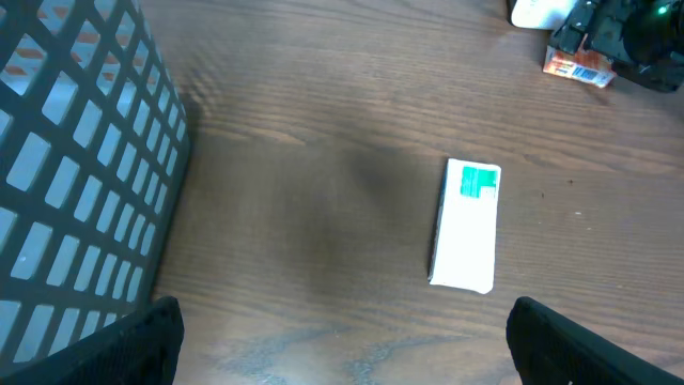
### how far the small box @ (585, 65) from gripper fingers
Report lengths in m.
about 0.450 metres

